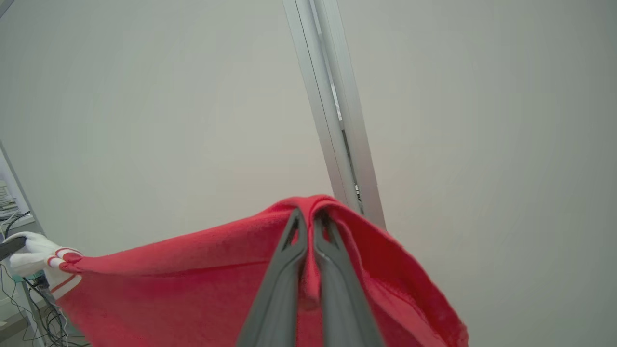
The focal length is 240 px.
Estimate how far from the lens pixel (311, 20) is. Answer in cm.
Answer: about 32 centimetres
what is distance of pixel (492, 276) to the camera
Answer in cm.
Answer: about 35 centimetres
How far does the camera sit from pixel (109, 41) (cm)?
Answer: about 41 centimetres
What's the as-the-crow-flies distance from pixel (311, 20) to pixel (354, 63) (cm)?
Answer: about 8 centimetres
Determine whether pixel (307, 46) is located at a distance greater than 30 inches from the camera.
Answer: nope
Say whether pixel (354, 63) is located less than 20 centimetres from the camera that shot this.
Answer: nope
